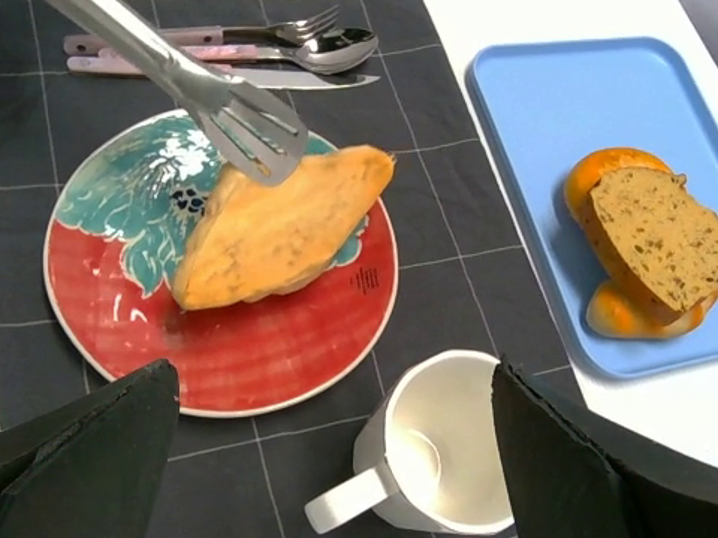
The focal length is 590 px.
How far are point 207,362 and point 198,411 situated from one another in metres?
0.036

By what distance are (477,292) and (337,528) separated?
0.192 metres

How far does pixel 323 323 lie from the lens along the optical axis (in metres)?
0.376

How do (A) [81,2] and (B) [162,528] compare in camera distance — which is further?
(B) [162,528]

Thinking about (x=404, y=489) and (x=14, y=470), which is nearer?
(x=14, y=470)

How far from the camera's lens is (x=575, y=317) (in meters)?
0.433

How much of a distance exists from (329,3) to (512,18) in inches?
6.88

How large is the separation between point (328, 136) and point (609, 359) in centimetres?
26.8

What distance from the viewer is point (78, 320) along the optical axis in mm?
335

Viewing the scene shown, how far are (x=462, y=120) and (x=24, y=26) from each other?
341 mm

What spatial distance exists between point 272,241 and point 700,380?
0.340 m

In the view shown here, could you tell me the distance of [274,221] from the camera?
1.102ft

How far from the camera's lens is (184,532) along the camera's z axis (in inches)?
12.42

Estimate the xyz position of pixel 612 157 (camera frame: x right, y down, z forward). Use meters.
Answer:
(0.197, -0.086, 0.460)

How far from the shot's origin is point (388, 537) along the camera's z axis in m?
0.333

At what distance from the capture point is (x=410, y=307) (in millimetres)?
409

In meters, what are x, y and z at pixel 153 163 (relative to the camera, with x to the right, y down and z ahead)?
(-0.138, -0.070, 0.397)

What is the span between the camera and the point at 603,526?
8.7 centimetres

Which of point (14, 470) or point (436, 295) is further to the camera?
point (436, 295)

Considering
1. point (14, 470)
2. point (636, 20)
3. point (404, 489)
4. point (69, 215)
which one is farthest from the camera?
point (636, 20)

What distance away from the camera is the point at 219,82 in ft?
1.035

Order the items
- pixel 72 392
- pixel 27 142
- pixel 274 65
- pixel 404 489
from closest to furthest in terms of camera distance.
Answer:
pixel 404 489 < pixel 72 392 < pixel 27 142 < pixel 274 65

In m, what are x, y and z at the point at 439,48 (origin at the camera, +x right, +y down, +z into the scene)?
(0.069, -0.191, 0.521)
